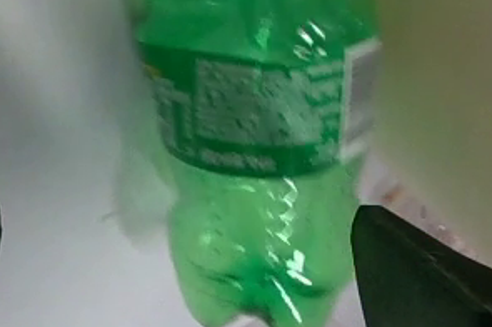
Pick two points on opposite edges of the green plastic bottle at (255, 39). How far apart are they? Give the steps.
Actual span ≈ 5.7 cm
Edge pixels: (142, 56), (376, 21)
Apparent span = √((376 − 142)² + (56 − 21)²) = 237 px
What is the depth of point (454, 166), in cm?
18.7
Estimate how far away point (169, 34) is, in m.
0.15
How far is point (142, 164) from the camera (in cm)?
21.6
